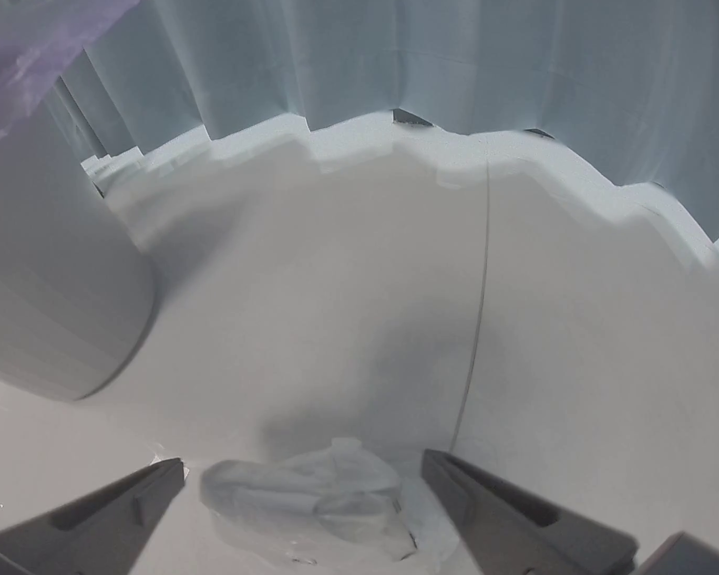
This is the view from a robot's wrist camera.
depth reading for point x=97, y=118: 15.6 in.
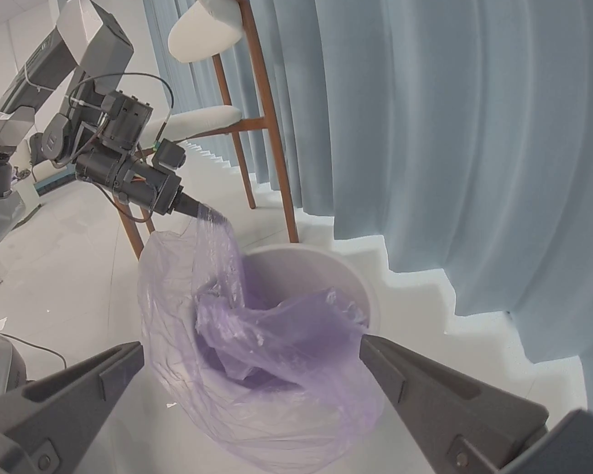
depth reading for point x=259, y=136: 38.2 in.
